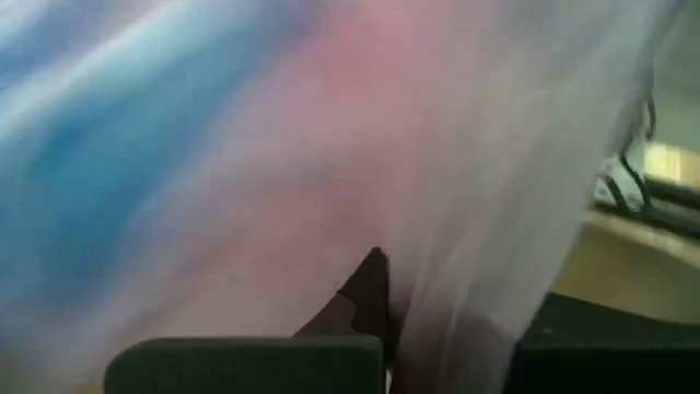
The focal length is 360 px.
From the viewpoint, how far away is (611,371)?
34mm

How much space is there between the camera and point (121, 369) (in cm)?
3.7

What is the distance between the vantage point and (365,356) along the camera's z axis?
38 mm

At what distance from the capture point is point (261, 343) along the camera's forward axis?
0.119ft

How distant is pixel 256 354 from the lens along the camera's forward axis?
0.04 meters

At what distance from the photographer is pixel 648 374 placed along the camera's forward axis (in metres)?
0.03

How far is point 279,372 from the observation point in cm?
3.6
